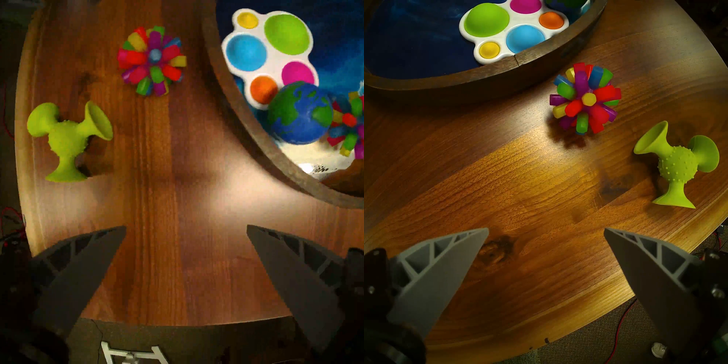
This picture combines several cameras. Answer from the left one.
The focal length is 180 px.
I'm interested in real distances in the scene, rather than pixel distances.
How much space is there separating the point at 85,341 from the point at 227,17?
2.097 meters

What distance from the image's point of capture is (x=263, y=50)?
0.602 feet

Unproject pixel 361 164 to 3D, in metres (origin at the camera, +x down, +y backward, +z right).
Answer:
(-0.023, -0.197, 0.244)

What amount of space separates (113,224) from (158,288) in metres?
0.118

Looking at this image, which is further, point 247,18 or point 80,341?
point 80,341

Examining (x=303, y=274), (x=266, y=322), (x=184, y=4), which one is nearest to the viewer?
(x=303, y=274)

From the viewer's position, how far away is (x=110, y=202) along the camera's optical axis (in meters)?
0.248

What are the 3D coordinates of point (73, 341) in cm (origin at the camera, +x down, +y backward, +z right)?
(143.3, -127.1, -98.0)

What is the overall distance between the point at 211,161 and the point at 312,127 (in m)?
0.118

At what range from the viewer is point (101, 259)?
0.088 meters

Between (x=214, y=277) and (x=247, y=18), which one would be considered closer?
(x=247, y=18)

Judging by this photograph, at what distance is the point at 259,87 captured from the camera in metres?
0.192

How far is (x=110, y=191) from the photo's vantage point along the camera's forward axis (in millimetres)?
246

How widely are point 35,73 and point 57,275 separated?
1.079 feet

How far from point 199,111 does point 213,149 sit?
0.171 feet

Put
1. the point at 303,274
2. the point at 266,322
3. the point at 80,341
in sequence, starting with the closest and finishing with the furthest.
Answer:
the point at 303,274 → the point at 266,322 → the point at 80,341

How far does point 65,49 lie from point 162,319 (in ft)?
1.470

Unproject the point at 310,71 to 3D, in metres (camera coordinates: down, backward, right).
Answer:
(-0.134, -0.183, 0.155)

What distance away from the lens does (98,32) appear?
21.9cm

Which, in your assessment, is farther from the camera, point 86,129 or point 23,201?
point 23,201

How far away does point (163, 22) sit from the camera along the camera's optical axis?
0.210 m

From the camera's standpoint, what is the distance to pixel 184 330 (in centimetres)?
114.3

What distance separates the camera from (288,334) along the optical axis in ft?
3.632
